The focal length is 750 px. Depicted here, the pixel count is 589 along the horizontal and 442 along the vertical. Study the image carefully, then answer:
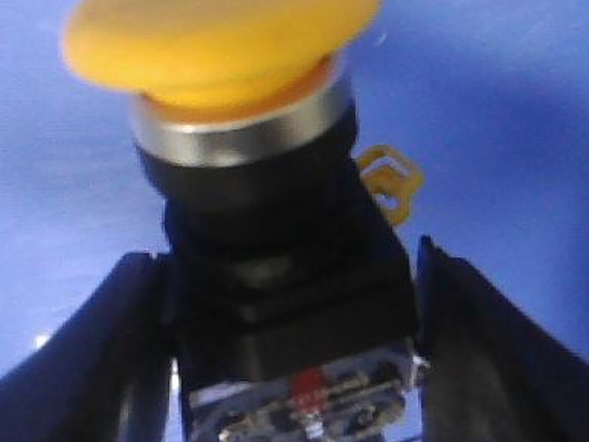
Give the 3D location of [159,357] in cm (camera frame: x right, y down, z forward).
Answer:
(-2.0, 2.0, 11.7)

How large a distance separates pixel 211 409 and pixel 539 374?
1.93 inches

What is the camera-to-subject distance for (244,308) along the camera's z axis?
106 millimetres

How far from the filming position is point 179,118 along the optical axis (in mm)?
95

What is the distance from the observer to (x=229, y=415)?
0.114 meters

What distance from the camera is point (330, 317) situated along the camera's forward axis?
0.108 metres

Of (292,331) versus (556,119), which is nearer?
(292,331)

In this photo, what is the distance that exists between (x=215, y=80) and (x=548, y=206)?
4.15 inches

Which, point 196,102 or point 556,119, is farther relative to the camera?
point 556,119

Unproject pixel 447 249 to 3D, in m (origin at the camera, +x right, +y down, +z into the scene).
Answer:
(0.036, 0.006, 0.177)

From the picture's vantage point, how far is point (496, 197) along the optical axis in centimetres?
16.9

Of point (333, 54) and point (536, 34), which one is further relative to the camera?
point (536, 34)

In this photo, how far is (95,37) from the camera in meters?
0.093

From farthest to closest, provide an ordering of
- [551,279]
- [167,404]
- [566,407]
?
[551,279], [167,404], [566,407]

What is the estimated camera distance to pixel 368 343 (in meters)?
0.112

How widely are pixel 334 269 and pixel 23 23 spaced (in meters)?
0.092

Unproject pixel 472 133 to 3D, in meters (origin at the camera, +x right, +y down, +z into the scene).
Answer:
(0.039, -0.019, 0.162)

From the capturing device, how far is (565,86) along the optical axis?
0.156m

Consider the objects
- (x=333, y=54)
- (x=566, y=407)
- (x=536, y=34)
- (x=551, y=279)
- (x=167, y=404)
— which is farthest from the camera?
(x=551, y=279)

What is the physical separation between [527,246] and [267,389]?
0.283ft

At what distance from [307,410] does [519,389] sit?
41 millimetres

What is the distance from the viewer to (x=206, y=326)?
0.362 ft
